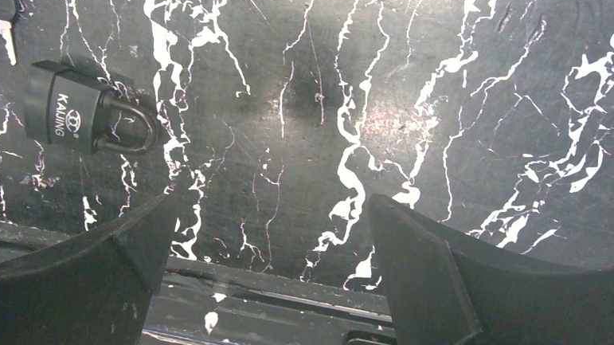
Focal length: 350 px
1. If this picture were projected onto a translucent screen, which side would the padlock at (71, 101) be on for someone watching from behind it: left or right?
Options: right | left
right
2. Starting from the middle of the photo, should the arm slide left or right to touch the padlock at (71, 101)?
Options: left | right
left
